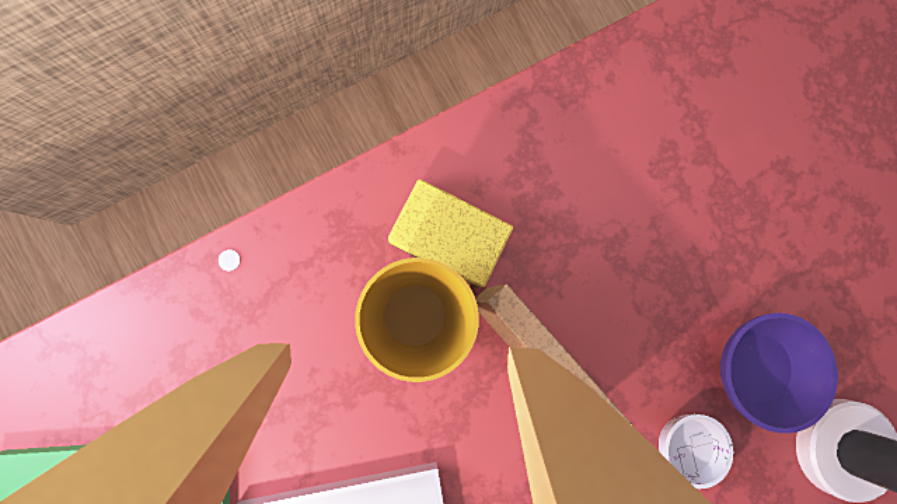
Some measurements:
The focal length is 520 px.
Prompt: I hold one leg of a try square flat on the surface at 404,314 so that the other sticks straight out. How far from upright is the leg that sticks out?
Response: 0 degrees

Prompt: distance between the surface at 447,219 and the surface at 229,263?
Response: 199 millimetres

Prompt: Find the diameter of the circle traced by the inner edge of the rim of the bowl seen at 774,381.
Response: 96 millimetres

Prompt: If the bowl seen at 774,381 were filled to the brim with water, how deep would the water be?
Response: 30 millimetres

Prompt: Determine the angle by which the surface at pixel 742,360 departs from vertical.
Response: 90 degrees

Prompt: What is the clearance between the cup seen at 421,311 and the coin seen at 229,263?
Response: 133 millimetres

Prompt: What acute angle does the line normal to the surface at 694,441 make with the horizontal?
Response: 90 degrees

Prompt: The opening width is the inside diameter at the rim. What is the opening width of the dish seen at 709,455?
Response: 56 millimetres

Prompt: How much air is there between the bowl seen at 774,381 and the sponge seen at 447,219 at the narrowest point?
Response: 218 millimetres

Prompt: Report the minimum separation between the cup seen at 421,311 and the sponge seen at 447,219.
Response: 15 millimetres

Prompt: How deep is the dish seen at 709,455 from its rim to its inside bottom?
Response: 17 millimetres

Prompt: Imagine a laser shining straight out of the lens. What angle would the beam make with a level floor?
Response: 83 degrees

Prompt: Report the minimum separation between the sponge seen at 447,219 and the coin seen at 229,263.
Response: 134 millimetres

